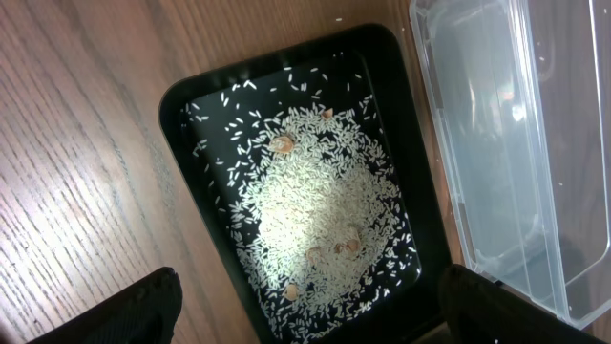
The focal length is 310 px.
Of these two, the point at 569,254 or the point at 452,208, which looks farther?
the point at 569,254

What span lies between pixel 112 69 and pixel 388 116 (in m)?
0.225

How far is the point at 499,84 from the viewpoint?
1.075 feet

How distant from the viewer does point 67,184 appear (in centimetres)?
22.1

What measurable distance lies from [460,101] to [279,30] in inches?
7.71

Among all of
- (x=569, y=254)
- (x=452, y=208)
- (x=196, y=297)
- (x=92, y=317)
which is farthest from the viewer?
(x=569, y=254)

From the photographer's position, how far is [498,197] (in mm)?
352

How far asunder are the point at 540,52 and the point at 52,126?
0.478 m

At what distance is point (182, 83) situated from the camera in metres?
0.200

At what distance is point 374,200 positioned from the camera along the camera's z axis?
0.991 feet

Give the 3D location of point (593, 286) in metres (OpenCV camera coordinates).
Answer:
(0.281, 0.112, 0.303)

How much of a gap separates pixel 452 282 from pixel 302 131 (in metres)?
0.198

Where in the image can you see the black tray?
(181,105)

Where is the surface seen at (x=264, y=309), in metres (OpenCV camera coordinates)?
(-0.040, 0.124, 0.281)

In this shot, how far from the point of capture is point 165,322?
0.086 metres

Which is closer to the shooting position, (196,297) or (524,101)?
(196,297)

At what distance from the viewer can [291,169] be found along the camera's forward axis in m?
0.269

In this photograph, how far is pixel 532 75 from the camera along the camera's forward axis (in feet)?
1.120
